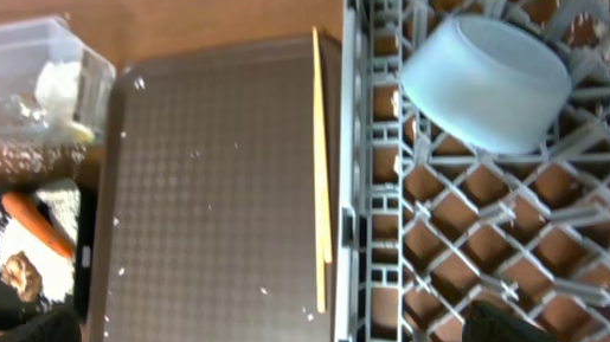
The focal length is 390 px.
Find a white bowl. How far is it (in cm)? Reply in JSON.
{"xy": [487, 83], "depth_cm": 24.5}
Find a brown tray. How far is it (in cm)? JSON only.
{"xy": [210, 330], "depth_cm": 41.1}
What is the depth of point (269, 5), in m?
0.446
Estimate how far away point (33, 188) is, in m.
0.523
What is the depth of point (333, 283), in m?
0.371
